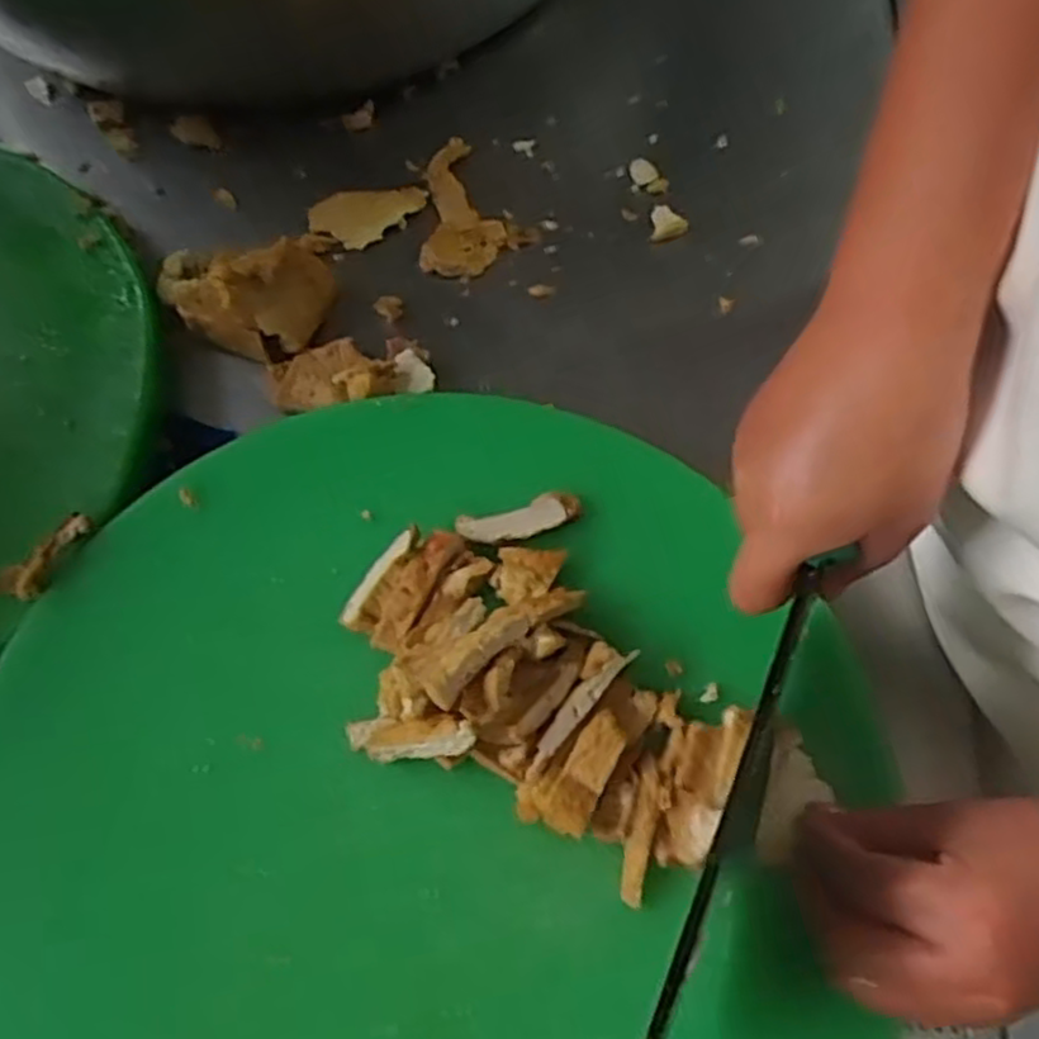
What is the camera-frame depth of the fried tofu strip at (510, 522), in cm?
43.2
